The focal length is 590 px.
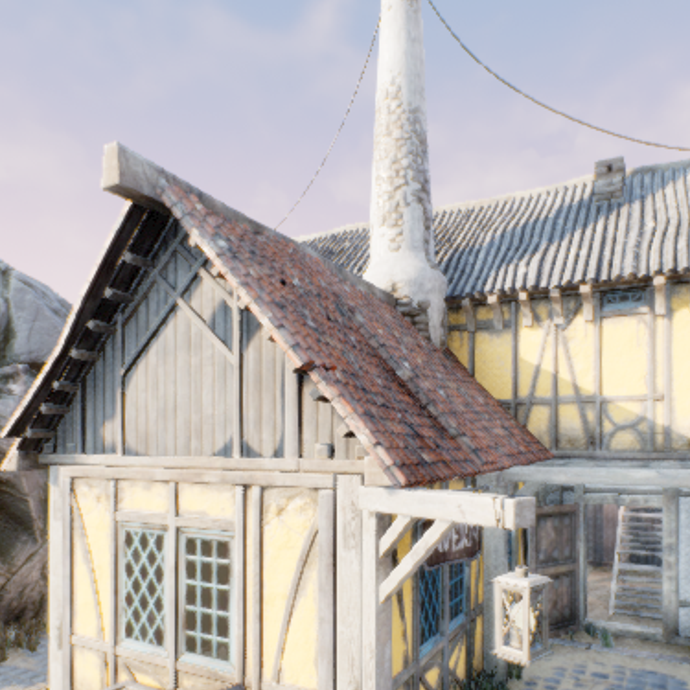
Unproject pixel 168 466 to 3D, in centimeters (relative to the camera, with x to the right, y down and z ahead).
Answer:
(-179, 124, 586)

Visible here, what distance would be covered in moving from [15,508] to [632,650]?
1053 cm

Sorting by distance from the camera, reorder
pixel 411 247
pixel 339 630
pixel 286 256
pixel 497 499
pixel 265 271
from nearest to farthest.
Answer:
pixel 497 499 < pixel 339 630 < pixel 265 271 < pixel 286 256 < pixel 411 247

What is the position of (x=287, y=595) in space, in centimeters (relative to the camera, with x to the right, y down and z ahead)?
(-51, 223, 498)

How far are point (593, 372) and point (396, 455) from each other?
6551 millimetres

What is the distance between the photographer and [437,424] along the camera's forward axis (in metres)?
6.81

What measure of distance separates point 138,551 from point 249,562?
4.77ft

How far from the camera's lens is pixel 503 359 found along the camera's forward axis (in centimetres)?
1083

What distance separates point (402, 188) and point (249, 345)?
255 inches

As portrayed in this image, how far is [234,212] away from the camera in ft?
22.6

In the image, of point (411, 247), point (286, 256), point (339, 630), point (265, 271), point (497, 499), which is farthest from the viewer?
point (411, 247)

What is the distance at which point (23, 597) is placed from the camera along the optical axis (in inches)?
382

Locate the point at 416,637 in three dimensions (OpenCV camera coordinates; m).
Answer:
(0.71, 2.89, 5.43)

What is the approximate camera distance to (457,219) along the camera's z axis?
1427 cm

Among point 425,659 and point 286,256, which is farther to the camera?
point 286,256

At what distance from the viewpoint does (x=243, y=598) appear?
5190 mm

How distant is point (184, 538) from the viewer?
5666 millimetres

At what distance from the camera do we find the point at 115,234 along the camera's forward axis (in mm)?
5947

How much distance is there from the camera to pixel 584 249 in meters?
10.7

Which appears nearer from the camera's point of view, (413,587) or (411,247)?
(413,587)

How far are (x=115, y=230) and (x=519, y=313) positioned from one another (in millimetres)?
7269

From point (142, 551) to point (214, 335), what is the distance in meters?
2.38
